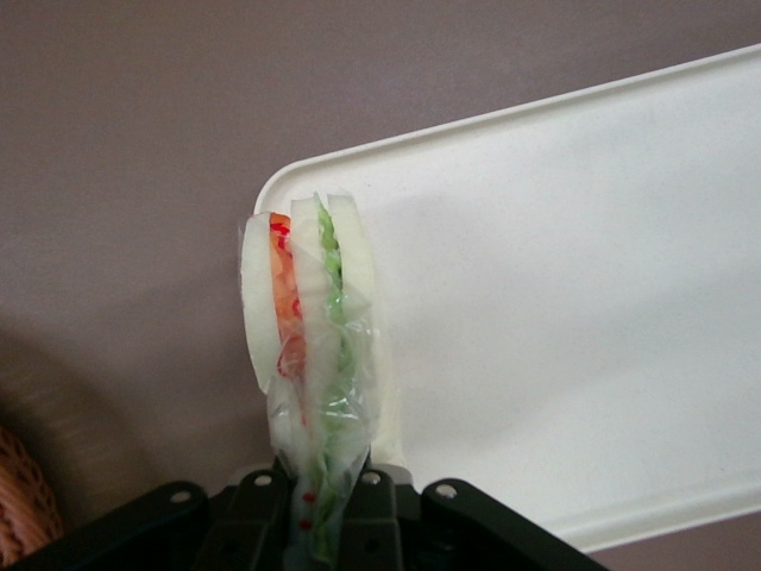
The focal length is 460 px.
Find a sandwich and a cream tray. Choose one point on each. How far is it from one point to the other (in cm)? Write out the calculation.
Sandwich: at (313, 327), depth ~ 13.7 cm
Cream tray: at (571, 309), depth ~ 27.3 cm
Difference in the image plane ~ 13.2 cm
Depth difference = 27.3 - 13.7 = 13.6 cm
Straight-line distance = sqrt(difference in the image plane**2 + depth difference**2) = sqrt(13.2**2 + 13.6**2) = 19.0 cm
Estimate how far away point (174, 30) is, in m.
0.250
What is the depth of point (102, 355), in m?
0.271
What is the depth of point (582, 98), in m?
0.259
